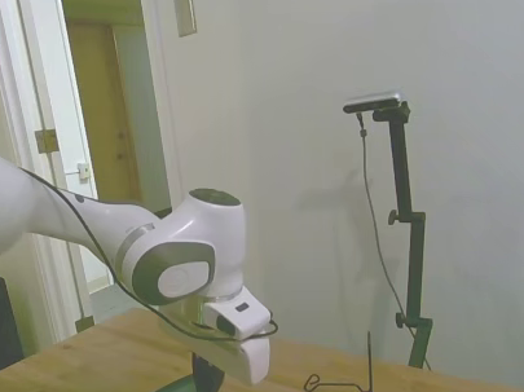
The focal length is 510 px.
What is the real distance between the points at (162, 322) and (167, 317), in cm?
2.0
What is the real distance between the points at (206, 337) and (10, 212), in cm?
35.4
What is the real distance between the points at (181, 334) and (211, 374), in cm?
7.4
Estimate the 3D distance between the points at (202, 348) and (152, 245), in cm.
22.1
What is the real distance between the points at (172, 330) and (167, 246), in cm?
23.0
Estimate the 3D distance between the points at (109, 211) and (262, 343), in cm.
26.9
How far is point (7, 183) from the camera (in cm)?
46.9
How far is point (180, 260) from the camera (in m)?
0.59
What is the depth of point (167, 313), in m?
0.78
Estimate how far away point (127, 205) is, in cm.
68.7
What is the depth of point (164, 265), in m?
0.59
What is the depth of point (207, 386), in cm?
77.7
